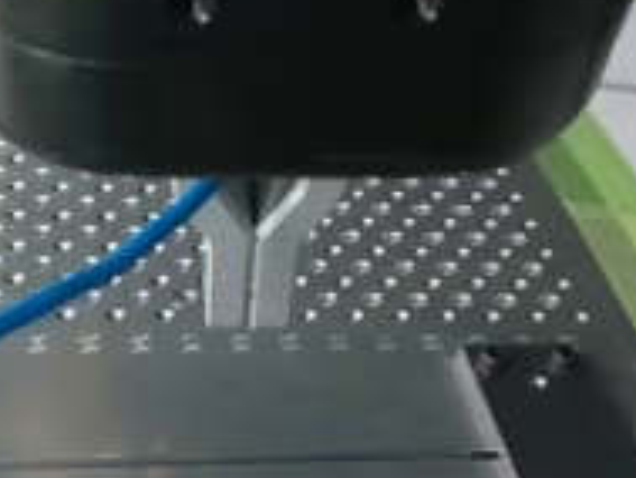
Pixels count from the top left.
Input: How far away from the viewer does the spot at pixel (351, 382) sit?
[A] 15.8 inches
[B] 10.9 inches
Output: [A] 15.8 inches
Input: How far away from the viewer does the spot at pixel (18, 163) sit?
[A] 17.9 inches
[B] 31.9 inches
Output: [A] 17.9 inches
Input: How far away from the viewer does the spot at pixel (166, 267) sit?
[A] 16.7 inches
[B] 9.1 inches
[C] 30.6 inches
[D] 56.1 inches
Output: [A] 16.7 inches
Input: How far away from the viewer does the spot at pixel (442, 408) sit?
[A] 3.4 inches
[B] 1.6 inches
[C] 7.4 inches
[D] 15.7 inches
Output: [D] 15.7 inches
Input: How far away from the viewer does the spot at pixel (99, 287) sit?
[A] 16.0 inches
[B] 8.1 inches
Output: [A] 16.0 inches
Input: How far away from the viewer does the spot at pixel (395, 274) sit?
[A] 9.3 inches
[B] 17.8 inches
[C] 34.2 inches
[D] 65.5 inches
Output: [B] 17.8 inches
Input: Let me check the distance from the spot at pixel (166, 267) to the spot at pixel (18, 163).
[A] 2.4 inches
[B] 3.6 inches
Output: [B] 3.6 inches
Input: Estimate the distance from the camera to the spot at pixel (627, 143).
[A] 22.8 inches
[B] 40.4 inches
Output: [A] 22.8 inches
